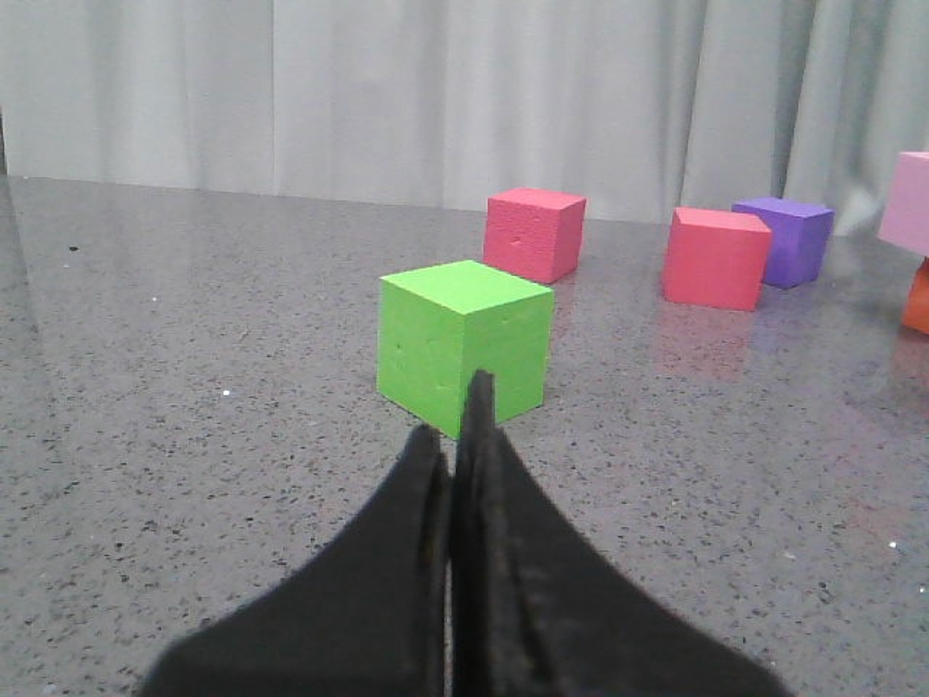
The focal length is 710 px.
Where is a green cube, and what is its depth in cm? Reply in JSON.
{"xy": [465, 346], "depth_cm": 30.6}
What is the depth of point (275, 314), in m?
0.45
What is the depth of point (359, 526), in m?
0.09
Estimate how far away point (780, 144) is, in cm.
75.9
